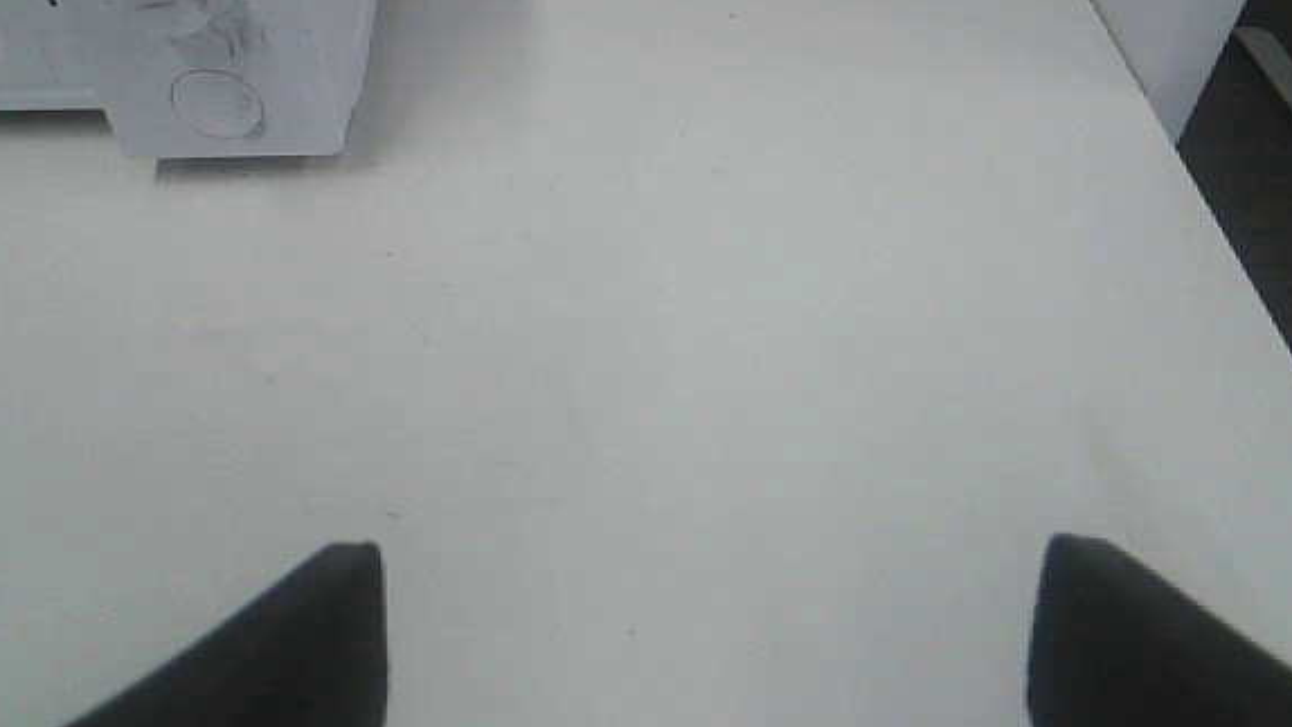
the round button at (212, 102) span across (cm): 3.6
